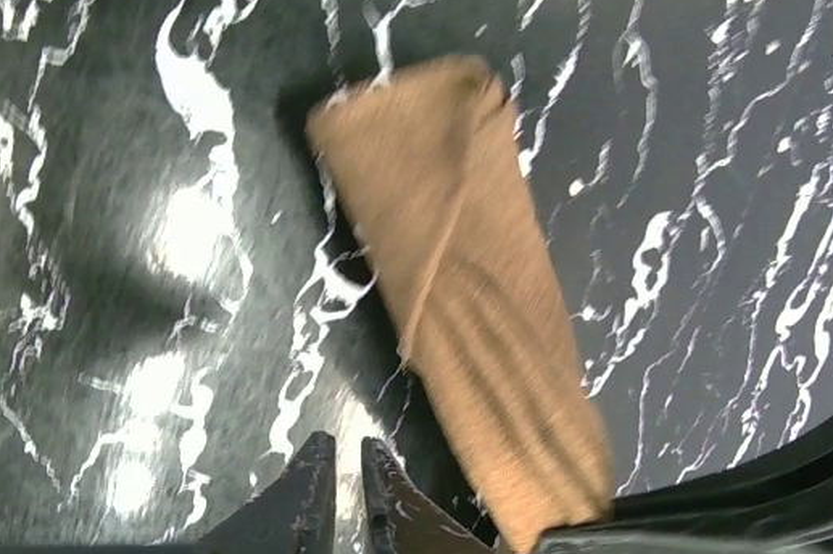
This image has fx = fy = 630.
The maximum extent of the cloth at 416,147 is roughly sixteen centimetres.
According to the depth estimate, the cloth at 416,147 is nineteen centimetres from the camera.
